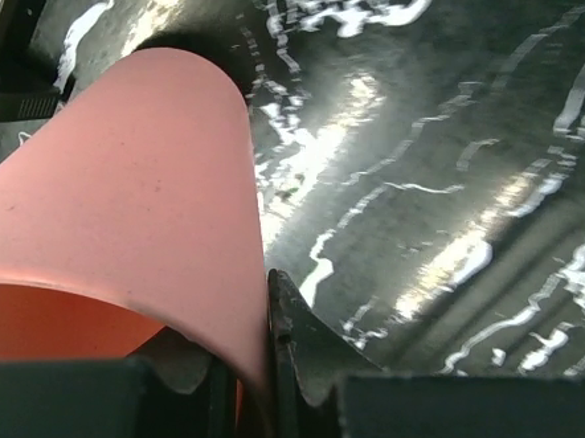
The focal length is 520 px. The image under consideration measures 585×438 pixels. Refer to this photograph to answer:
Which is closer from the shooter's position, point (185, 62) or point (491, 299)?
point (185, 62)

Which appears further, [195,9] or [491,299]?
[491,299]

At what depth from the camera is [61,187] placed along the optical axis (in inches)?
3.65

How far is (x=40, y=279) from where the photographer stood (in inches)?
2.92

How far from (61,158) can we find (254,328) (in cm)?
5.2

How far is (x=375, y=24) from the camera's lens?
19.4cm

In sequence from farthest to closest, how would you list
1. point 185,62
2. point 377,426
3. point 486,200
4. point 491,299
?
point 491,299 > point 486,200 > point 185,62 > point 377,426

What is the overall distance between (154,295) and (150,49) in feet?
0.426

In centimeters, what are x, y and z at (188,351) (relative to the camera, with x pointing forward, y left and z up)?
(8.3, 1.7, -2.1)

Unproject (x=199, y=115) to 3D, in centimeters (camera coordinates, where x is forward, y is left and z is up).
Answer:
(14.2, 2.6, 2.9)

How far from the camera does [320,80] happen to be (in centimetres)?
20.4

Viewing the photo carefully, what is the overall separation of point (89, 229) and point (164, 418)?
0.050 metres

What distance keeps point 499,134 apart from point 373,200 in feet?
0.191

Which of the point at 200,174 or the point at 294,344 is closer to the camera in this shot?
the point at 294,344

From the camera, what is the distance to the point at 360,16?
7.56 inches

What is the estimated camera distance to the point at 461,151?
0.219m

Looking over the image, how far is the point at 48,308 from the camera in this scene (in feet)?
0.428

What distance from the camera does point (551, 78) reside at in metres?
0.205

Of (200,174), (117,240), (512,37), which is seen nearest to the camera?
(117,240)

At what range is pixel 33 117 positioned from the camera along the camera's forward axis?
0.196 meters

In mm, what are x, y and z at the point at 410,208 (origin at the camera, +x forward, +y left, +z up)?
(233, -52, 5)

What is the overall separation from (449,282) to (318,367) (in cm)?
19.1
